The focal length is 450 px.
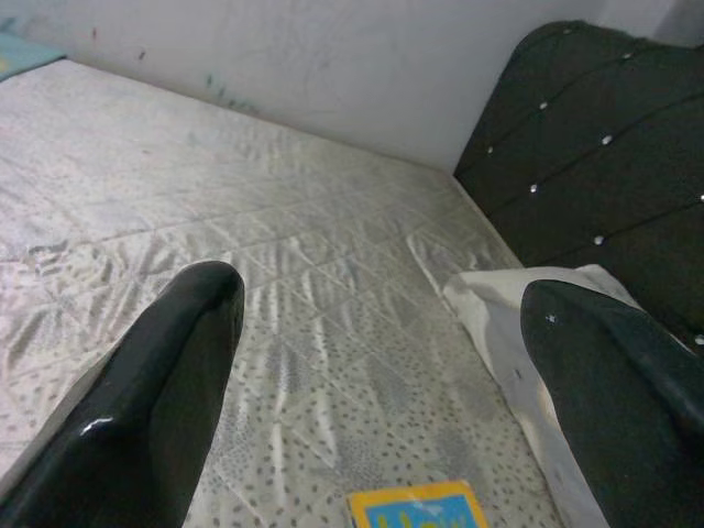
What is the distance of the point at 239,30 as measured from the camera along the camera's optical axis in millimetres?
1236

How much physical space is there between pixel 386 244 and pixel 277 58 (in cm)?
70.3

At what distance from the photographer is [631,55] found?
101.0 centimetres

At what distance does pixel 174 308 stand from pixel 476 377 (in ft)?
2.36

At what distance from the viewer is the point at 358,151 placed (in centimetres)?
141.5

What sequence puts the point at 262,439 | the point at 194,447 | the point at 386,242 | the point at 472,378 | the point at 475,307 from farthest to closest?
the point at 386,242 > the point at 475,307 > the point at 472,378 > the point at 262,439 > the point at 194,447

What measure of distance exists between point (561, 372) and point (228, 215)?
2.690ft

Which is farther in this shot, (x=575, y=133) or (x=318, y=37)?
(x=318, y=37)

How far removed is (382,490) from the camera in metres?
0.50

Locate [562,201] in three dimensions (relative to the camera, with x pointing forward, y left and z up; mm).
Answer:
(1064, -494, 146)

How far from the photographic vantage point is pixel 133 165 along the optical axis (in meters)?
0.87

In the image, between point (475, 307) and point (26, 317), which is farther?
point (475, 307)

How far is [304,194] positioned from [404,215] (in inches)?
10.69

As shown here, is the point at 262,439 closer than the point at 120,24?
Yes

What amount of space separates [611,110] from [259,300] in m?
0.88

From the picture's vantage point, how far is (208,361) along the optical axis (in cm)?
7.9

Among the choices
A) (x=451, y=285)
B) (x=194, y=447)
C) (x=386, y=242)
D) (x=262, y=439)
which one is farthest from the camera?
(x=386, y=242)

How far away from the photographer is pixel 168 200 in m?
0.81

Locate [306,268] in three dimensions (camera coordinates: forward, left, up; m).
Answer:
(0.799, 0.093, -0.012)

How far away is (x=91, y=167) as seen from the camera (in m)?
0.81

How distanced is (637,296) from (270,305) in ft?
2.29

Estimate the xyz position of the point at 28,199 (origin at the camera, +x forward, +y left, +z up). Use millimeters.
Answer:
(685, 515, 98)

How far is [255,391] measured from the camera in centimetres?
55.0
